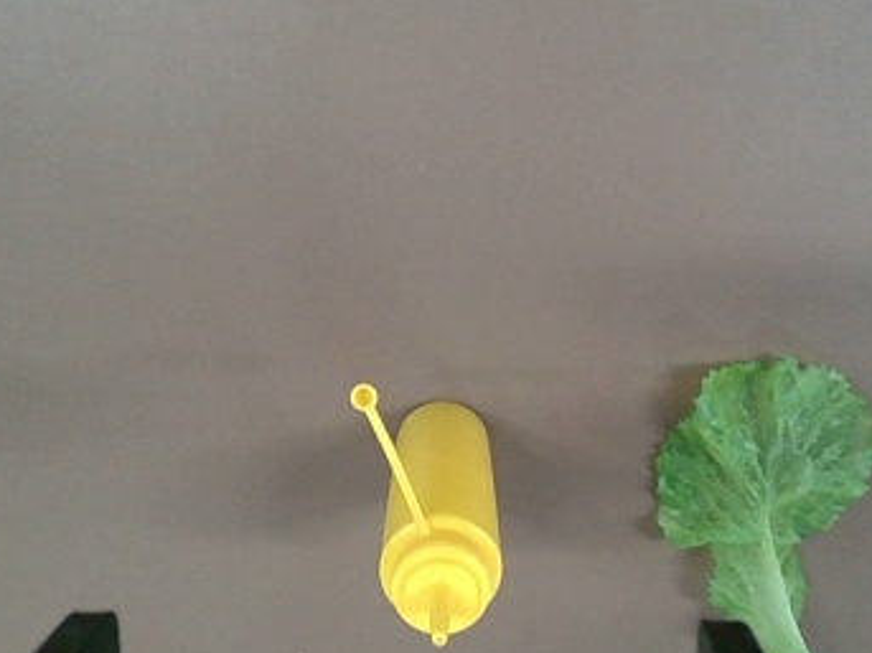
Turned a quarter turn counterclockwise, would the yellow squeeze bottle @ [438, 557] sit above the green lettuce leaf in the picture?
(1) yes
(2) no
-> 2
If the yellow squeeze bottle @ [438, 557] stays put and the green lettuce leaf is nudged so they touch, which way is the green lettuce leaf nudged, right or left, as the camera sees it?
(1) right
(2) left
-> 2
